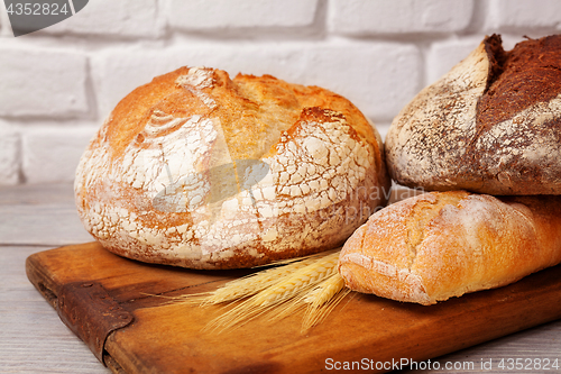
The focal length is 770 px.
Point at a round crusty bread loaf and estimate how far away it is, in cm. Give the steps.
Position in the image: (228, 171)
Edges: (75, 180), (383, 162)
Apparent size = sqrt((383 - 75)^2 + (180 - 162)^2) = 309 px
Actual size: about 22.5 cm
Depth = focal length * actual size / apparent size = 770 * 22.5 / 309 = 56.1 cm
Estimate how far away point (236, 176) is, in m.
0.553
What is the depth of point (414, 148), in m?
0.575
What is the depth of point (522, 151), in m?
0.517
